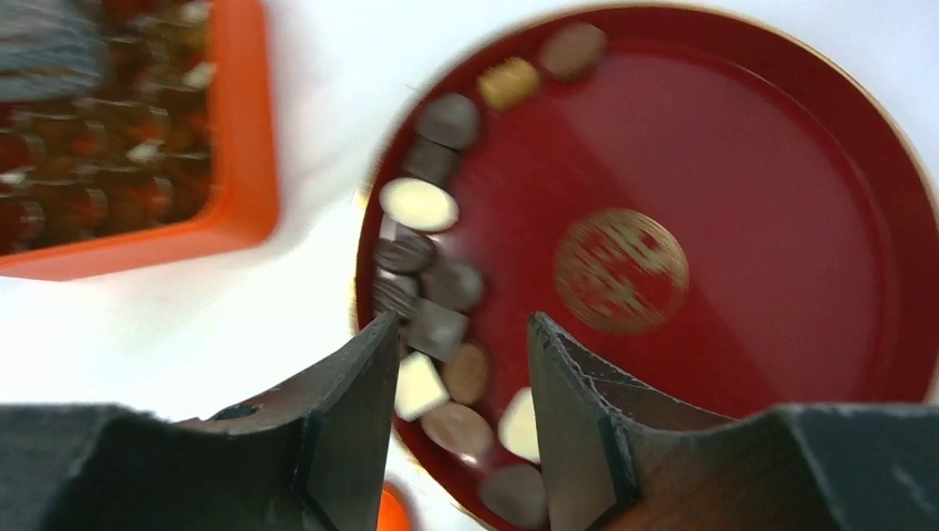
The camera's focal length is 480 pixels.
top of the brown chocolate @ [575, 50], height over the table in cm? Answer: Its top is 2.1 centimetres up.
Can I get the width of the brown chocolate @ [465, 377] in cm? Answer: 2.5 centimetres wide.
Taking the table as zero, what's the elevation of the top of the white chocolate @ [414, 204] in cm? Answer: Its top is 2.2 centimetres up.
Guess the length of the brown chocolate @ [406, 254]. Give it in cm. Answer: It comes to about 3.5 centimetres.
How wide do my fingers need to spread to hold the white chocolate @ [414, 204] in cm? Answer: It measures about 2.8 centimetres.
